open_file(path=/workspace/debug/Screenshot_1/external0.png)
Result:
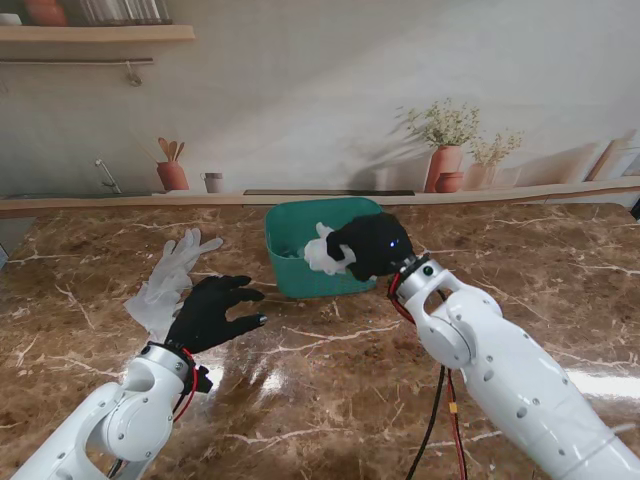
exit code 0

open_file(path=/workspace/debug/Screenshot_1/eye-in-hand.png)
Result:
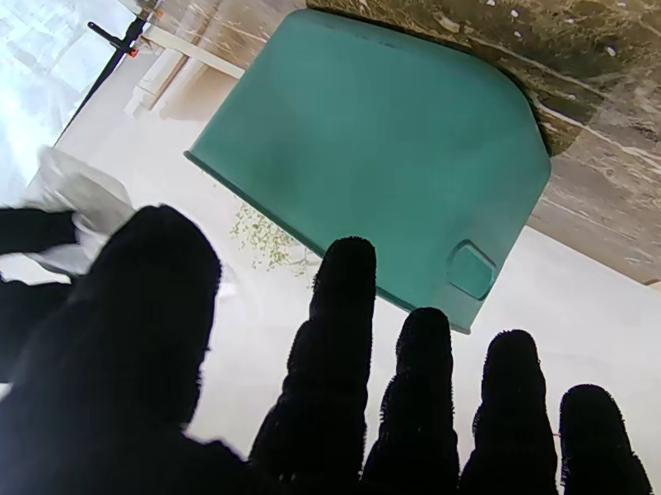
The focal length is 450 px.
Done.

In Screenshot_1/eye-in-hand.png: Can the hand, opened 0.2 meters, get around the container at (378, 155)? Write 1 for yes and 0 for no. 1
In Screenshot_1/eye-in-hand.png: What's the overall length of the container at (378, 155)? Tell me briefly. 0.233 meters, roughly.
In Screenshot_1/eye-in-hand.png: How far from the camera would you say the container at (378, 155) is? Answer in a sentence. The container at (378, 155) sits about 0.256 meters away.
